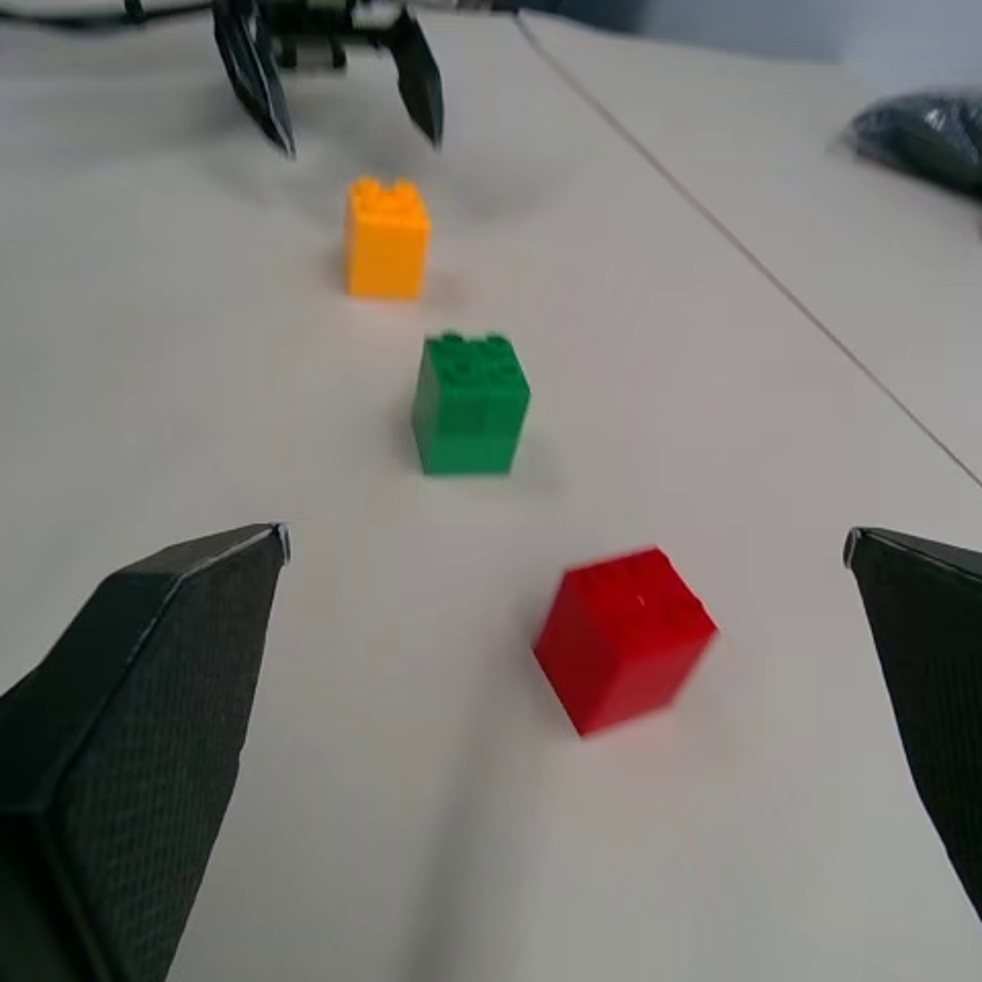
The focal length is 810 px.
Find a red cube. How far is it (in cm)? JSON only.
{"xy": [625, 637], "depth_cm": 19.7}
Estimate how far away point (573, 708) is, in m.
0.21
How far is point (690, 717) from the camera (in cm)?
22.4
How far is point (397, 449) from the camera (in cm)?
27.8
